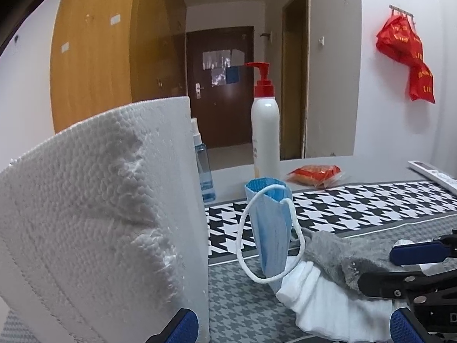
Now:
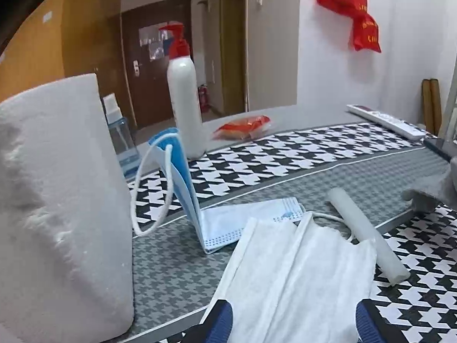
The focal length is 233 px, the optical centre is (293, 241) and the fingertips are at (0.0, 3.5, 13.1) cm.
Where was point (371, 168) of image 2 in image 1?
[431, 230]
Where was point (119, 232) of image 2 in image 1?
[201, 259]
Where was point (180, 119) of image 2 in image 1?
[261, 158]
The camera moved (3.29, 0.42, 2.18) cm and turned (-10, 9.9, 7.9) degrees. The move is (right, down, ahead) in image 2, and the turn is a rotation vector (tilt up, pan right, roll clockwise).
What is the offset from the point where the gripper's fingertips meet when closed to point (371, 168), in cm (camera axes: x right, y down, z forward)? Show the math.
In image 1: (431, 230)
Lens distortion: too large to triangulate
Estimated depth ≈ 27.7 cm
Right of the camera ≈ 10.0 cm
Down from the camera ≈ -9.4 cm
From the fingertips = (right, down, depth) - fingertips = (10.0, -9.4, 27.7) - (0.0, 3.5, 13.1) = (10.0, -12.9, 14.6) cm
Would closing now pinch that exact spot? no
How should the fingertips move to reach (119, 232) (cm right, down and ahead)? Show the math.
In image 1: (201, 259)
Lens distortion: too large to triangulate
Estimated depth ≈ 15.3 cm
Right of the camera ≈ -14.3 cm
Down from the camera ≈ -0.7 cm
From the fingertips = (right, down, depth) - fingertips = (-14.3, -0.7, 15.3) - (0.0, 3.5, 13.1) = (-14.3, -4.2, 2.2) cm
Would closing now pinch that exact spot? no
